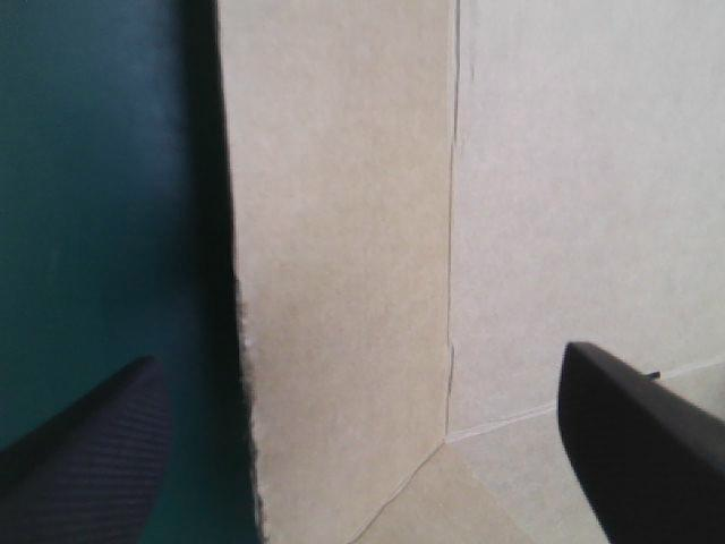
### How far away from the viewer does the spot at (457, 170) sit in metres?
0.202

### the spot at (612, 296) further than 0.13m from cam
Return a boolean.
true

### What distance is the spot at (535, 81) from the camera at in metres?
0.208

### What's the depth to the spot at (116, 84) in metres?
0.156

